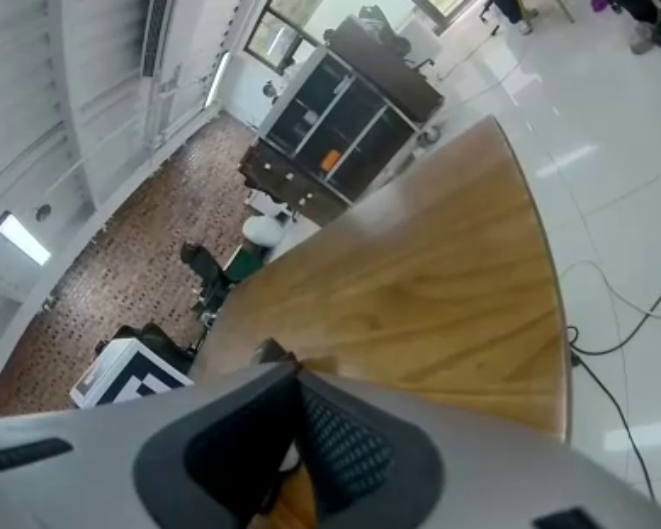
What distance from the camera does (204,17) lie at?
2170mm

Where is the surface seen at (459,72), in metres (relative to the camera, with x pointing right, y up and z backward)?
(1.212, 1.660, -1.838)

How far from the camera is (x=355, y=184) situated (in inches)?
73.66

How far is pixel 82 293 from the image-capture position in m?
2.288

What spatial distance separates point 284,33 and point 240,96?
1.461m

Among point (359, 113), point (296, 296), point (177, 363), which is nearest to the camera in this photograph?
point (296, 296)

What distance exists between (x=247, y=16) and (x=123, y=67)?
2.277 m

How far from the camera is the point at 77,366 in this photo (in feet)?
6.732

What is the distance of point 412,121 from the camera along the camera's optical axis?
1.522 meters

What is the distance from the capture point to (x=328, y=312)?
0.991 ft

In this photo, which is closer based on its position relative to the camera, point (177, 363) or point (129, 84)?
point (177, 363)

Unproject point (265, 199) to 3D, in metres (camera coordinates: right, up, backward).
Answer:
(-1.086, 1.096, -4.142)

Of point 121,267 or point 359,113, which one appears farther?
point 121,267

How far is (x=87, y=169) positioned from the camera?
190.2cm

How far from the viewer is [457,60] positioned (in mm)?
1964

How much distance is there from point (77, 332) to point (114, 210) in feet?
5.593

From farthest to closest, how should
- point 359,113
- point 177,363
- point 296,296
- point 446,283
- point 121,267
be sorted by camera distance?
point 121,267 → point 359,113 → point 177,363 → point 296,296 → point 446,283

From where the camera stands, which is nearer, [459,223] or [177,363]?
[459,223]

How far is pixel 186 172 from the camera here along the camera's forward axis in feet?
11.801

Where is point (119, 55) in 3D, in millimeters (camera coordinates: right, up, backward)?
(-1950, 1979, -1455)

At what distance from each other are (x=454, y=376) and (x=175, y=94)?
416.9cm

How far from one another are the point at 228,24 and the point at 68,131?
9.903 feet

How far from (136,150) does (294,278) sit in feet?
13.120
